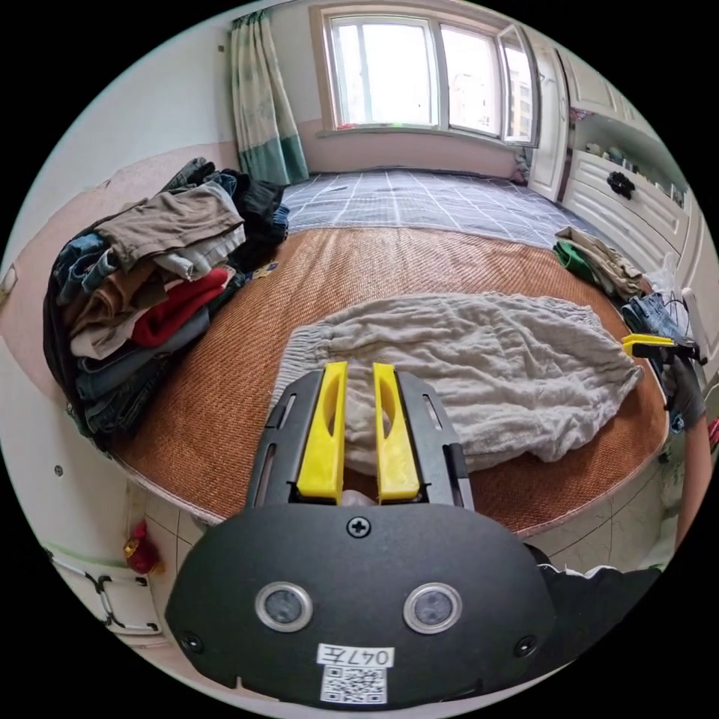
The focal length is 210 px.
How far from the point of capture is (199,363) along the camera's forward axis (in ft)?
2.086

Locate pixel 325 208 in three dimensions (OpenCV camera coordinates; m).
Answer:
(-0.357, -1.483, 1.671)

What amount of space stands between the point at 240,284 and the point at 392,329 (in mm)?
835

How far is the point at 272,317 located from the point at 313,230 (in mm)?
917

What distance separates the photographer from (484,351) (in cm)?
53.4

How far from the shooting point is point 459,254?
105.2 cm

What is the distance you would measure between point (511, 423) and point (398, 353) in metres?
0.328

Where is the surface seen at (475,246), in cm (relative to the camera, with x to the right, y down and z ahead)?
(72.6, -75.9, 112.4)

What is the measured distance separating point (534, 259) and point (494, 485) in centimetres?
149.9

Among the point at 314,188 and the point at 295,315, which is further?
the point at 314,188

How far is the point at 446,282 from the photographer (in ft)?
2.893

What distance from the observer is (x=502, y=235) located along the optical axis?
1.270m

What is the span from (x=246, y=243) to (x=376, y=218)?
38.58 inches

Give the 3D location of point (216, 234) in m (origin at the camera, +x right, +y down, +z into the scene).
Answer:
(-0.494, -0.437, 0.529)

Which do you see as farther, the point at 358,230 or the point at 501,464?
the point at 358,230

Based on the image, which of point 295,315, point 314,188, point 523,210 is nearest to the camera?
point 295,315

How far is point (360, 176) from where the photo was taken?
2.915 meters

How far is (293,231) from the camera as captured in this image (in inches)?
52.08

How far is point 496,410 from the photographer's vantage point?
0.432 metres

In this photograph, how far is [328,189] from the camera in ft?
7.595

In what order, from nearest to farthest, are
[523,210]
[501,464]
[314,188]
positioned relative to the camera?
1. [501,464]
2. [523,210]
3. [314,188]

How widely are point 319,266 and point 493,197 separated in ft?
10.040

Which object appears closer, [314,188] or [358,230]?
[358,230]
